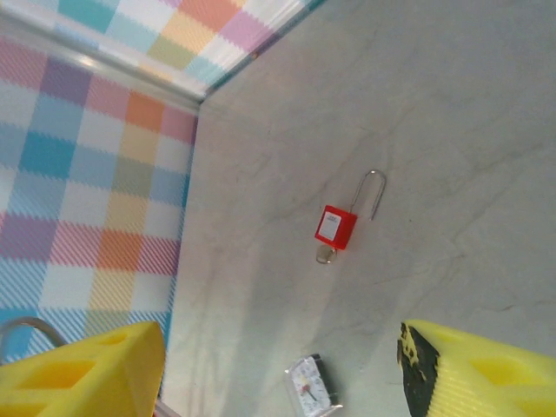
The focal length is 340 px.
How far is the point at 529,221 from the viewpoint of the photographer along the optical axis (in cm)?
27.3

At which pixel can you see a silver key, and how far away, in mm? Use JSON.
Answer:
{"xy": [323, 255], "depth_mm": 435}

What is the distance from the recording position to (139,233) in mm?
799

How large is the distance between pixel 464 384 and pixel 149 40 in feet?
2.717

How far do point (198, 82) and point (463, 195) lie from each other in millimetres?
721

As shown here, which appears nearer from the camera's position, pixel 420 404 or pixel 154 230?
pixel 420 404

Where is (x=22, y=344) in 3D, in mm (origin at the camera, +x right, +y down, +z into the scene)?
(-472, 253, 634)

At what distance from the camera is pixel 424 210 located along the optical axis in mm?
346

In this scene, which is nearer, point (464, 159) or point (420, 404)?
point (420, 404)

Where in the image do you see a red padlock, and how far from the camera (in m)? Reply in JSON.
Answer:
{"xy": [336, 226], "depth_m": 0.407}

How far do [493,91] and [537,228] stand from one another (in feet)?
0.442

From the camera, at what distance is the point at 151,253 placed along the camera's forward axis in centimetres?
81.0

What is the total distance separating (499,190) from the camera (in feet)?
0.969

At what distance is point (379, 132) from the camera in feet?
1.354

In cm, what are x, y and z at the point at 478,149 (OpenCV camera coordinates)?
(19.1, -5.6, 31.7)

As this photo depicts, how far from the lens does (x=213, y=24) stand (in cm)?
66.9

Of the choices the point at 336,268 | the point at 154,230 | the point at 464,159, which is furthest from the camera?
the point at 154,230

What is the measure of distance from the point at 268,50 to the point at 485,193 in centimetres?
51.0

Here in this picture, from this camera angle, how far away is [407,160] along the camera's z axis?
1.227 feet
